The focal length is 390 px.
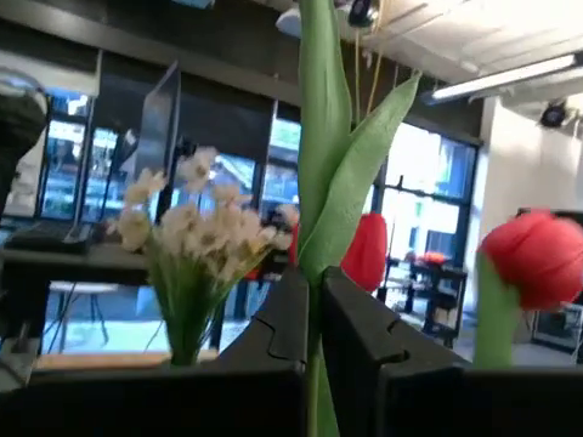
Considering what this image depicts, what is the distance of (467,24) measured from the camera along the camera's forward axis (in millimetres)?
3661

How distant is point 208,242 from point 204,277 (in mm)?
36

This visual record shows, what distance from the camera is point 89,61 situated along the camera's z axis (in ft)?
9.647

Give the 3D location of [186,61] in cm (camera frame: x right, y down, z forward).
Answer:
(-88.6, -132.7, 330.0)

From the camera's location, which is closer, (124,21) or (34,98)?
(34,98)

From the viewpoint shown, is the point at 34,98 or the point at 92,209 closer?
the point at 34,98

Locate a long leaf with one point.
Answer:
(357,164)

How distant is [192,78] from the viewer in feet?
11.183

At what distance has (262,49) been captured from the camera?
3654 millimetres

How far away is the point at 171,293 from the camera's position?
40.0cm

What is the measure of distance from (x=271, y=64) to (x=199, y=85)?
28.56 inches

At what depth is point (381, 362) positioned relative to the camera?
60mm

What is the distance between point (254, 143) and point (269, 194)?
0.507 metres

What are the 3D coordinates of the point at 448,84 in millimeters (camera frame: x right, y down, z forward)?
(1741, -1486, 4362)

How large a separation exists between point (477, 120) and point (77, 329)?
468.2 centimetres

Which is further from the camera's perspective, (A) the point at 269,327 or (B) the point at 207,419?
(A) the point at 269,327

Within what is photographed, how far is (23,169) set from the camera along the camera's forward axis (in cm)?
268.8

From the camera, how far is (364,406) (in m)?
0.066
